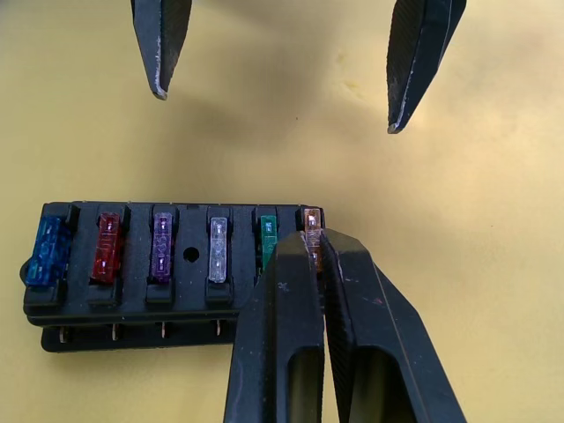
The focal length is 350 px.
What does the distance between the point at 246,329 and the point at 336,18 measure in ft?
0.634

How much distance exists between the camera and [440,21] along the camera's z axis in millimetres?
98

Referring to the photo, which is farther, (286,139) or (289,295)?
(286,139)

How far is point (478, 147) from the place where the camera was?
0.184 metres

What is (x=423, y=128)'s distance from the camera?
0.181 m

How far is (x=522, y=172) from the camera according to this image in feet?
0.604

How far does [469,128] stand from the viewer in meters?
0.188

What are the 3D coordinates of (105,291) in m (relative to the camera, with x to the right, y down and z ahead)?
(-0.051, 0.024, 0.100)

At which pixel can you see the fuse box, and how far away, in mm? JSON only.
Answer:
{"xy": [177, 300], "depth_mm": 106}

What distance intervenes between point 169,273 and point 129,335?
29 millimetres

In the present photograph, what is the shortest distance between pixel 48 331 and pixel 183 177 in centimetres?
7.2

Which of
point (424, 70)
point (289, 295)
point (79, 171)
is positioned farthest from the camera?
point (79, 171)

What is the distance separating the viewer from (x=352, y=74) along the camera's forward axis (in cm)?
18.5

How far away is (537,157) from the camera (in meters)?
0.191

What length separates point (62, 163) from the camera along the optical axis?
0.453 feet

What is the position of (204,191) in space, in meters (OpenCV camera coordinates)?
(-0.031, -0.007, 0.145)

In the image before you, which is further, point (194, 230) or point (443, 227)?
point (443, 227)
